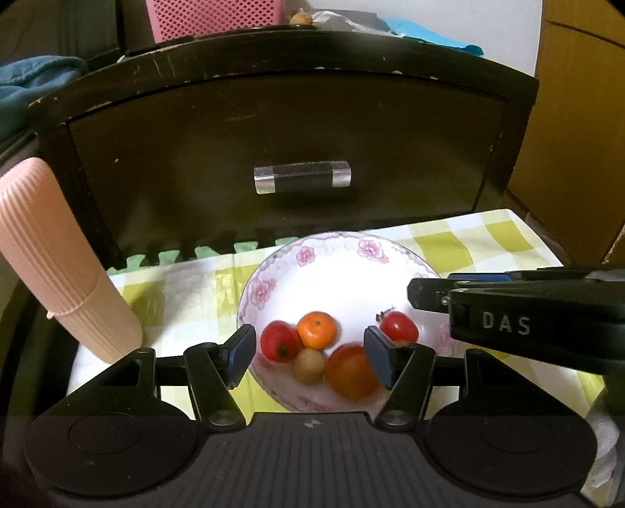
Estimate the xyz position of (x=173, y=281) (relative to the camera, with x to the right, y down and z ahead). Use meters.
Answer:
(-0.147, 0.019, 0.287)

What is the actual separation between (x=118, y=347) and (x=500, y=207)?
482 millimetres

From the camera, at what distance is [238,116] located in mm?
225

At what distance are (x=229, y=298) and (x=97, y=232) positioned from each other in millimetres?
185

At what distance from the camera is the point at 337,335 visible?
246mm

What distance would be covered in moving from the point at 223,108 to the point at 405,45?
0.168 meters

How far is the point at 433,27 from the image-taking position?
48.0 centimetres

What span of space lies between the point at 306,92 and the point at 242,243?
0.178 m

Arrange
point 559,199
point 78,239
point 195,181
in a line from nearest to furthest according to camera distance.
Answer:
point 78,239 → point 195,181 → point 559,199

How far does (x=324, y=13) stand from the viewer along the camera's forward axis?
0.880 ft

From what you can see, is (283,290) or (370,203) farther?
(370,203)

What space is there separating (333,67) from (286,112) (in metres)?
0.058

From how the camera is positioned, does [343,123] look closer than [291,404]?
No

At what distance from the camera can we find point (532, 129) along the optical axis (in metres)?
0.628

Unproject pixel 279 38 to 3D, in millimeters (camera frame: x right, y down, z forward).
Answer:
(-26, -178, 179)

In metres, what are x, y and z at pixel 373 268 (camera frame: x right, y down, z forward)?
(0.061, 0.004, 0.286)

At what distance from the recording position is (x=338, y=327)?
25.2 cm

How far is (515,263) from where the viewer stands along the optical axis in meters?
0.292

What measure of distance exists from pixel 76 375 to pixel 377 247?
333 millimetres

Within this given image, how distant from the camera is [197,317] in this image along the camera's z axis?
26.1cm

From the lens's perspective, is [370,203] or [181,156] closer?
[181,156]

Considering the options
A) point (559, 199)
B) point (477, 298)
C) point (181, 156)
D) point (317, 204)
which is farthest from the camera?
point (559, 199)

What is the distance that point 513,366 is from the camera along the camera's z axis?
0.718ft
